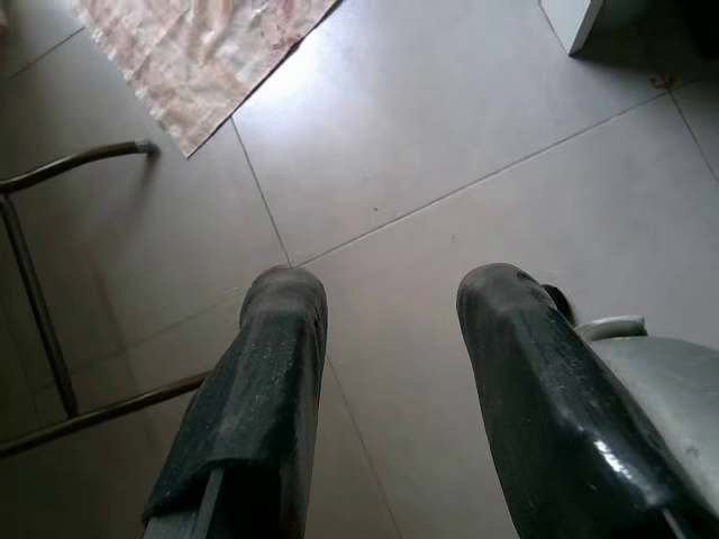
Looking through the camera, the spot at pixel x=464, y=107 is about 65.9 cm away.
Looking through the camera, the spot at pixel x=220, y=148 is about 75.3 cm away.
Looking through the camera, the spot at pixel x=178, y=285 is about 79.4 cm away.
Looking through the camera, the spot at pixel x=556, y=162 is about 62.7 cm away.
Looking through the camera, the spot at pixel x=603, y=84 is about 61.4 cm away.
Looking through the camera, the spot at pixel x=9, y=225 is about 72.4 cm away.
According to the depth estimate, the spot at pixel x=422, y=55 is 67.3 cm from the camera.
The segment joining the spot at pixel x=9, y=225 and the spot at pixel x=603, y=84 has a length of 92.1 cm.
